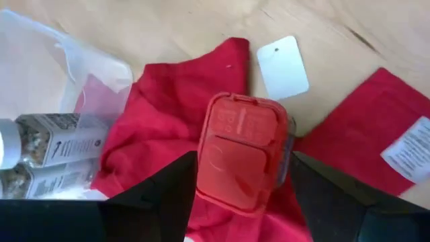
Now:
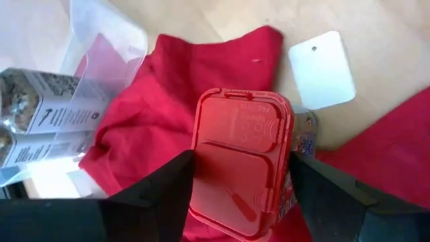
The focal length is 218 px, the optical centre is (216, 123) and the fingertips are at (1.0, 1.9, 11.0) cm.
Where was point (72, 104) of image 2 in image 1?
[76, 135]
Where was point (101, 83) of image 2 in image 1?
[99, 114]
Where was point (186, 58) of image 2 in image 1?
[170, 78]
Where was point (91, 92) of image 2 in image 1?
[91, 123]
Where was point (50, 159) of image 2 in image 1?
[64, 190]
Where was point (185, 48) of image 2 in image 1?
[167, 70]
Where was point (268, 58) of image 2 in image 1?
[239, 62]
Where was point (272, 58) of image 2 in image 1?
[242, 62]
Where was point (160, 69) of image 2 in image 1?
[149, 92]
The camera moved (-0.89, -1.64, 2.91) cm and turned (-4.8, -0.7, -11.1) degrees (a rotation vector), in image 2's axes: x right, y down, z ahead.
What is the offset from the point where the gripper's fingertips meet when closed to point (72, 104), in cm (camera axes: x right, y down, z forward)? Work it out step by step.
Match in image 1: (76, 135)
Lens distortion: small
Without the rotation = (76, 135) rotated by (4.8, 0.7, 11.1) degrees = (81, 90)
Parallax in y = 90 - 104 = -14 px
Pixels from centre = 90 - 123 = -33 px
Depth = (focal length * move down - pixels from centre * move ahead) / parallax = (218 * (-1.64) - (-33) * 2.91) / (-14) = (-357.52 - (-96.03)) / (-14) = -261.49 / (-14) = 18.7 cm
Right of the camera: about -12.6 cm
Down from the camera: about -1.6 cm
Offset = (right, down, depth) - fingertips = (-12.6, -1.6, 18.7) - (1.0, 1.9, 11.0) = (-13.6, -3.5, 7.7) cm
Between the fingers? no
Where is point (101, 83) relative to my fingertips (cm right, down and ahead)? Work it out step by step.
Match in image 1: (99, 114)
Lens distortion: small
Without the rotation = (99, 114) rotated by (4.8, 0.7, 11.1) degrees = (107, 74)
Parallax in y = 74 - 83 = -9 px, too small to triangulate
Depth by eye: about 21.6 cm
Right of the camera = (x - centre x) * depth / focal length = (101 - 216) * 21.6 / 218 = -11.4 cm
Down from the camera = (y - centre y) * depth / focal length = (83 - 123) * 21.6 / 218 = -4.0 cm
Offset = (right, down, depth) - fingertips = (-11.4, -4.0, 21.6) - (1.0, 1.9, 11.0) = (-12.4, -5.9, 10.6) cm
Between the fingers? no
